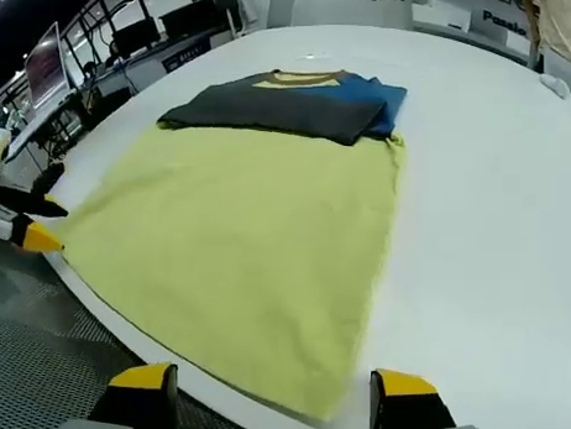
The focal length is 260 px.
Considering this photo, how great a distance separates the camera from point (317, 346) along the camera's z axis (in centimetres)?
12.6

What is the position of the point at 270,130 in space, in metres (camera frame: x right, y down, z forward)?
(-0.016, -0.095, 0.284)

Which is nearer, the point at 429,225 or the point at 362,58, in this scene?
the point at 429,225

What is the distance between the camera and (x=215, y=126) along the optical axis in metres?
0.318

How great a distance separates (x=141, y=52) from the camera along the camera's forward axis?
82.14 inches

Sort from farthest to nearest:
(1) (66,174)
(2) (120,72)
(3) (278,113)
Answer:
(2) (120,72)
(1) (66,174)
(3) (278,113)

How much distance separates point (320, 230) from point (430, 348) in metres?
0.105

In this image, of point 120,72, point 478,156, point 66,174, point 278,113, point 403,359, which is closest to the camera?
point 403,359

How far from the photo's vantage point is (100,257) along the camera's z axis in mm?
202

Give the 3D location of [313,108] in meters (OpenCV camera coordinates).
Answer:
(0.035, -0.129, 0.297)

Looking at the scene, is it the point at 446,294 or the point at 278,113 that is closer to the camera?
the point at 446,294

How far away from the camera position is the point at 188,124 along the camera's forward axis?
337 millimetres

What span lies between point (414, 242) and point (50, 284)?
0.361 meters

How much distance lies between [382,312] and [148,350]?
15.0cm

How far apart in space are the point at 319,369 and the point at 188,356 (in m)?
0.078

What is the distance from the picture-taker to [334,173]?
216 millimetres

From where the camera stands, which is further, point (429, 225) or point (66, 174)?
point (66, 174)

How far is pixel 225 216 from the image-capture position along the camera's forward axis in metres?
0.203

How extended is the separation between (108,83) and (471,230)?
2991 mm

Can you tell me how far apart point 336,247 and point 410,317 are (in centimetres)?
6.5

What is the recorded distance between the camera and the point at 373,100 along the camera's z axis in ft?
0.947

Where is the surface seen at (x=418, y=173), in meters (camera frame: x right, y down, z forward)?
(0.115, -0.038, 0.205)

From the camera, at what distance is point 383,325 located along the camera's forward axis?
12.8 centimetres
